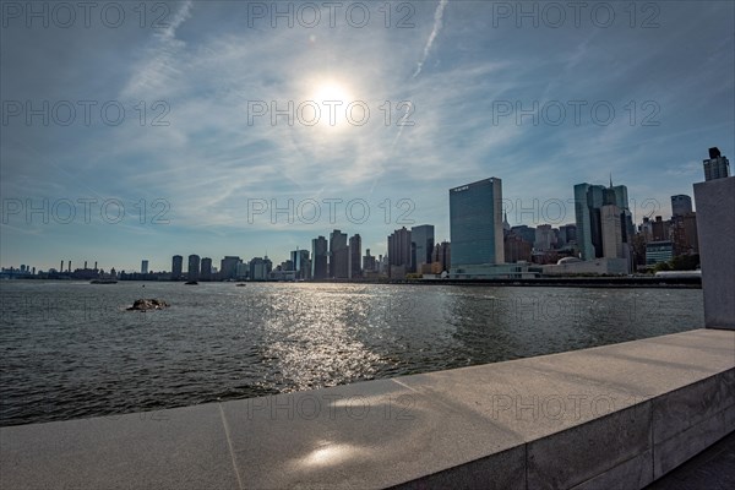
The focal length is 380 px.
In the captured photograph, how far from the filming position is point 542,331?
23844mm

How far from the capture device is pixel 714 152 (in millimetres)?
9711

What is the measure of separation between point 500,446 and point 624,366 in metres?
3.07

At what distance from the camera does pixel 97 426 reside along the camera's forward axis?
3.10 m

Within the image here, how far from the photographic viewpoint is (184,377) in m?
13.1

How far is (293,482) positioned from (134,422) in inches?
72.1

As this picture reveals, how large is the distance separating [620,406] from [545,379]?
1.15 meters

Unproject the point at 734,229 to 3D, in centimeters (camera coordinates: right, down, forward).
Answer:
(706, -29, 737)

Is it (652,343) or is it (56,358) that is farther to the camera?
(56,358)

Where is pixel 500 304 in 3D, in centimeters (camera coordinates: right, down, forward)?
(1765, 789, 5091)

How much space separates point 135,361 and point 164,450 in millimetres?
16008

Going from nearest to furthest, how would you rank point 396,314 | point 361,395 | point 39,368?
point 361,395 → point 39,368 → point 396,314

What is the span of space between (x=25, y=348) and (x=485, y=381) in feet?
80.2

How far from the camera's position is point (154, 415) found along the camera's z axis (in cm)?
334

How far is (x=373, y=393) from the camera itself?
3.90 meters

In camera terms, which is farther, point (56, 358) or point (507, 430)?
point (56, 358)

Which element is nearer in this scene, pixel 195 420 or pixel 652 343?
pixel 195 420

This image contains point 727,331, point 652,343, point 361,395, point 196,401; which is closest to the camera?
point 361,395

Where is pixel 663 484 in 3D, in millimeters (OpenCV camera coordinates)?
(2460, 1992, 3188)

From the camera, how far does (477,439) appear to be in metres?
2.66

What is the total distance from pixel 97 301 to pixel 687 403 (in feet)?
233

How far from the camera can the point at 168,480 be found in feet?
7.38

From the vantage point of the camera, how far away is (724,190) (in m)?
7.49
